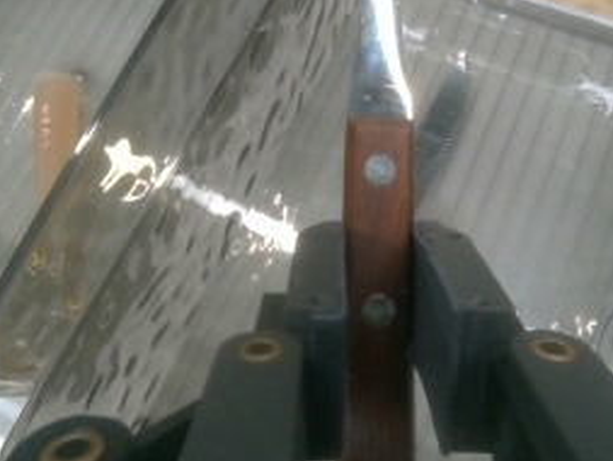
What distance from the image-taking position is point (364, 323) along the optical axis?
8.7 centimetres

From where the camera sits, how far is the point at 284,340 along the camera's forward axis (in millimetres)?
68

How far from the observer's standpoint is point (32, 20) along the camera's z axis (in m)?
0.269

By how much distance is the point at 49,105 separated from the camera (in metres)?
0.234

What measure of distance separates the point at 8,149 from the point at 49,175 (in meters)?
0.032

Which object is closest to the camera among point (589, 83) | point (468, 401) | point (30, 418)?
point (468, 401)

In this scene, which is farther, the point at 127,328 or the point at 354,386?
the point at 127,328

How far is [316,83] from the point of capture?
0.239 meters

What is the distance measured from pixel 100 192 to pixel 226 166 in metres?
0.042

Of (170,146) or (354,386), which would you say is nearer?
(354,386)

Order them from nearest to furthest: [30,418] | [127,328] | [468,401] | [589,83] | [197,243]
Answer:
[468,401] < [30,418] < [127,328] < [197,243] < [589,83]

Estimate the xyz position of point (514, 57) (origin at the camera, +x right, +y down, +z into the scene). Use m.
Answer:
(0.096, -0.080, 0.238)

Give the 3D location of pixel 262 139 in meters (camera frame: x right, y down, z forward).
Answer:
(-0.017, -0.036, 0.209)

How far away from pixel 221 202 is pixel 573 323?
14.4 cm

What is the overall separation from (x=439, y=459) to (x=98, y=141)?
0.531 feet

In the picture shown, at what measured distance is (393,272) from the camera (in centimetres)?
8.7

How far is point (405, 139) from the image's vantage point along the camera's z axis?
8.6 cm

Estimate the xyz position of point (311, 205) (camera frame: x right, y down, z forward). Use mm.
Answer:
(2, -11, 226)

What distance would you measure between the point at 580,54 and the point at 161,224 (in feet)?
0.661

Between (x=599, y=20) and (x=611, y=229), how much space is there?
0.329ft

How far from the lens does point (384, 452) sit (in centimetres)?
8.4

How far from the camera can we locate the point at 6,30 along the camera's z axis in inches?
10.59

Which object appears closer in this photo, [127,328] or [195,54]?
[127,328]
